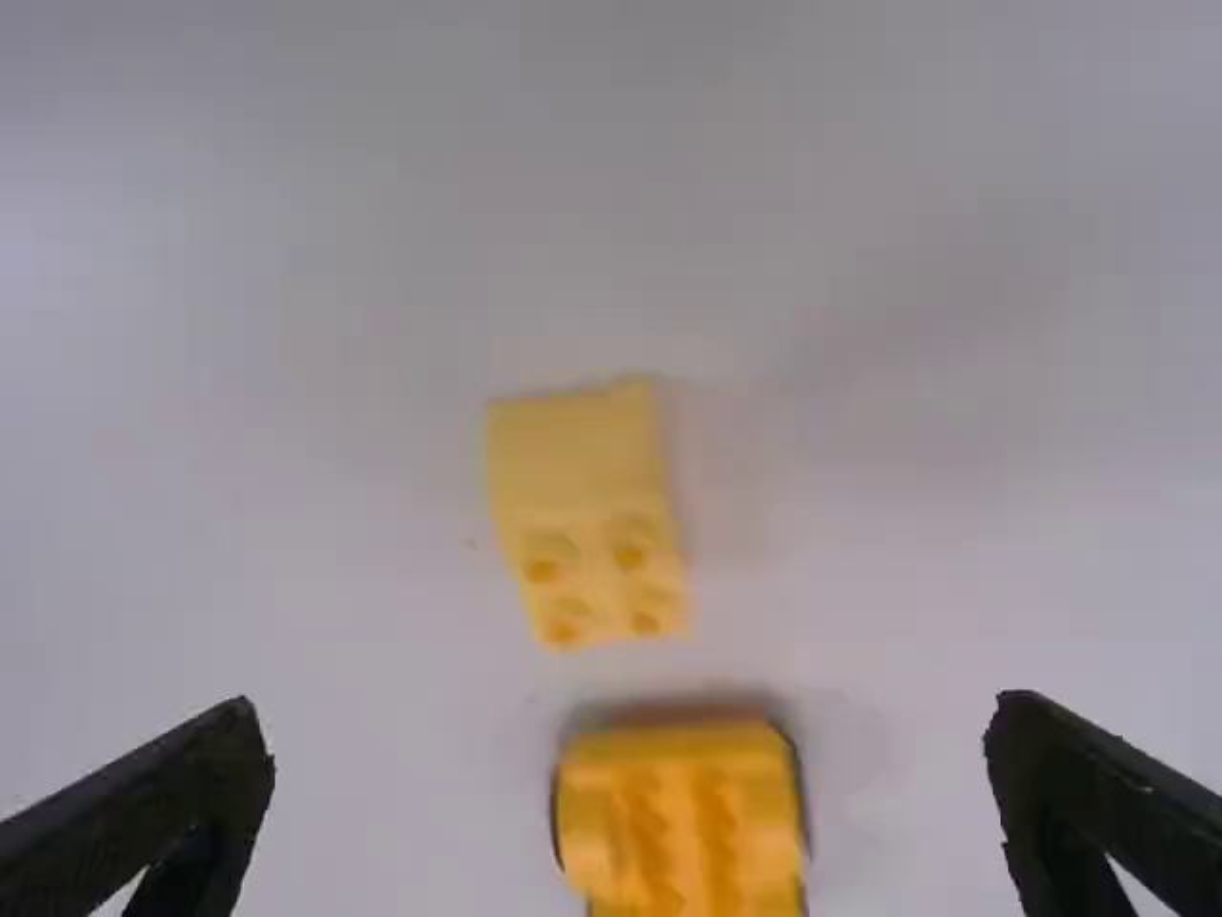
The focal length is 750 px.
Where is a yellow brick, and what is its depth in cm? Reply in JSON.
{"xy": [583, 507], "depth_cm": 13.7}
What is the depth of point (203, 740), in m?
0.081
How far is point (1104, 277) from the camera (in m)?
0.134
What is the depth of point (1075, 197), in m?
0.127
